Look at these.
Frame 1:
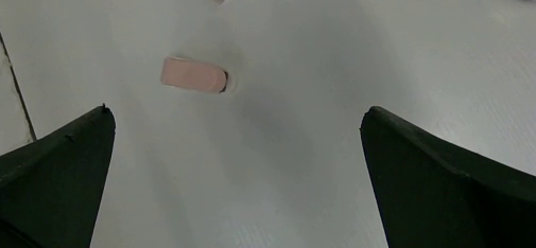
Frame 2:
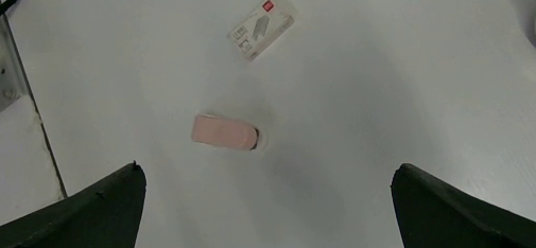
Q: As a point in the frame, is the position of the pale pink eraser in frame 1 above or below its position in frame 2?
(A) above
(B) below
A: (A) above
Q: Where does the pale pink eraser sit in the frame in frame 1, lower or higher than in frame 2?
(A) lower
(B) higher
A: (B) higher
